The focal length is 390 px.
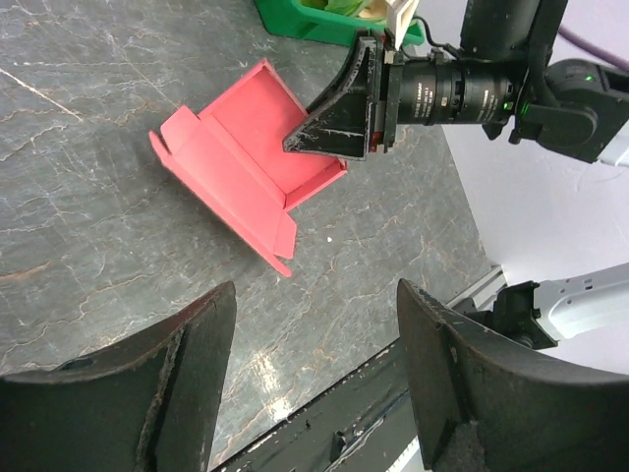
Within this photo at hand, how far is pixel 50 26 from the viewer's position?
298 mm

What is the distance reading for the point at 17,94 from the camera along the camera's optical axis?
0.27 metres

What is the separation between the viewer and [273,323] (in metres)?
0.38

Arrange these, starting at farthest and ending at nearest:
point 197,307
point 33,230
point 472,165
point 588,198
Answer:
1. point 472,165
2. point 588,198
3. point 33,230
4. point 197,307

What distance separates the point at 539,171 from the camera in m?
0.75

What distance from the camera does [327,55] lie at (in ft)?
1.87

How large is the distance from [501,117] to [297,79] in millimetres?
271

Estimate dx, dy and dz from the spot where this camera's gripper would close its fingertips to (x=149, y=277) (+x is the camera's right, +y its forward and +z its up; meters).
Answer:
(-0.132, 0.153, -0.013)

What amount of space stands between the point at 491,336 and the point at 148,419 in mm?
76

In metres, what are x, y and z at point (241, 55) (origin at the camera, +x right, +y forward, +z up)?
(-0.091, 0.439, 0.208)

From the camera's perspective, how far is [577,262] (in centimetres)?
74.6

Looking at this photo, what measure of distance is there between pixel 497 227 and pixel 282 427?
2.147ft

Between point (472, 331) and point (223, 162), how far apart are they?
0.920 ft

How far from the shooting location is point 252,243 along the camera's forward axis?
310 mm

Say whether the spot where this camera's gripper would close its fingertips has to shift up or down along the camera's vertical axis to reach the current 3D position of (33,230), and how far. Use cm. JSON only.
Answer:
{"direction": "up", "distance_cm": 2.4}

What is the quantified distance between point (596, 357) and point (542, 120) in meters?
0.66

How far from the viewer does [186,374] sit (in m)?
0.09

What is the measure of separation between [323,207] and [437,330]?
0.38m

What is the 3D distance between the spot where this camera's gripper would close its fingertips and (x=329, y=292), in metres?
0.29

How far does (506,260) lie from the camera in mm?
825

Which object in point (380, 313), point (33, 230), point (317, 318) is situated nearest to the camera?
point (33, 230)

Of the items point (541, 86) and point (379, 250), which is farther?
point (379, 250)

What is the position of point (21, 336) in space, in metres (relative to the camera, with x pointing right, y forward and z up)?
(-0.186, 0.237, -0.062)

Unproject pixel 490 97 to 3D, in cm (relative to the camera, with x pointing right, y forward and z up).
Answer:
(14.4, 32.3, 11.8)

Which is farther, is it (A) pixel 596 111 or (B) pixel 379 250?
(B) pixel 379 250

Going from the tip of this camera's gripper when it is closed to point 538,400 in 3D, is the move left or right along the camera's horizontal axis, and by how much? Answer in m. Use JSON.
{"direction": "right", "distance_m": 0.032}

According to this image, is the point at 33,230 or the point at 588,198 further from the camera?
the point at 588,198
